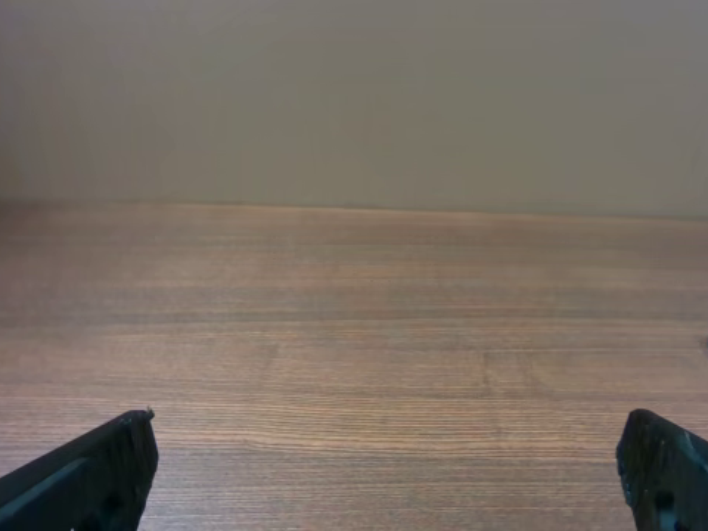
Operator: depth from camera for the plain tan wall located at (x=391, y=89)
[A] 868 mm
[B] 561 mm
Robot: B
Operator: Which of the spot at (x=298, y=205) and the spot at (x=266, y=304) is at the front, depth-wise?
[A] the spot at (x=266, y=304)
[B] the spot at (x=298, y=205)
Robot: A
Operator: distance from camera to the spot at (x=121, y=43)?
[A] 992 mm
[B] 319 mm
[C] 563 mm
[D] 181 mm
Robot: C
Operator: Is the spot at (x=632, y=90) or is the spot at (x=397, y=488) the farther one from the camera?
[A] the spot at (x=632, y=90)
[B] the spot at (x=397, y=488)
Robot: A
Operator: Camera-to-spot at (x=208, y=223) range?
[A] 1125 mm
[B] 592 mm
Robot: B
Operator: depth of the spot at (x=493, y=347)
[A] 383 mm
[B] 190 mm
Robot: A
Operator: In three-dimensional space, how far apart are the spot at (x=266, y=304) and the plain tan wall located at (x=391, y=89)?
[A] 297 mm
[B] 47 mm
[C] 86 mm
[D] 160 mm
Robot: A
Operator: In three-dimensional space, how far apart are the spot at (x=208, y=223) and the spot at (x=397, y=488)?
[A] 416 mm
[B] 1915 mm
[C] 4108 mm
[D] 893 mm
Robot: A
